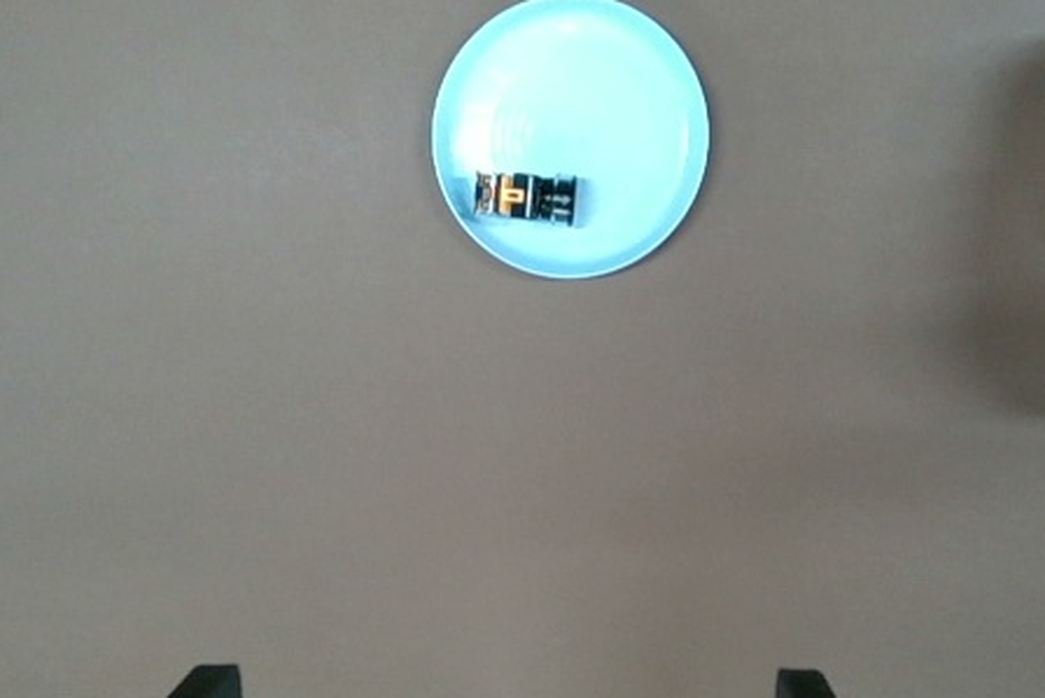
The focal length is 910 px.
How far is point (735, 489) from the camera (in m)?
0.658
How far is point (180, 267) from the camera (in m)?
0.655
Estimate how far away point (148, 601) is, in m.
0.704
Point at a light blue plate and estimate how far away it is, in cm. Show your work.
Pixel: (570, 87)
Opposite edges: (432, 135), (707, 135)
Apparent span = 707 - 432 = 275 px
Physical span ~ 18.5 cm
Depth = focal length * physical span / apparent span = 910 * 18.5 / 275 = 61.2 cm
